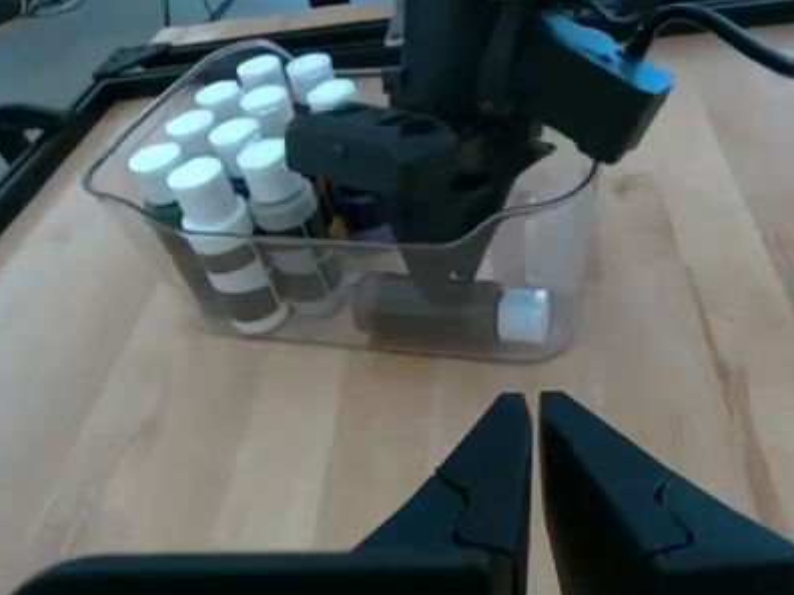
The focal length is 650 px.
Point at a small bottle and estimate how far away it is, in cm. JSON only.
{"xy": [213, 207], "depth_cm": 31.2}
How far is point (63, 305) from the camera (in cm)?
42.3
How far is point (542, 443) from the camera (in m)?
0.098
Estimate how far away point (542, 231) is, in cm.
28.8
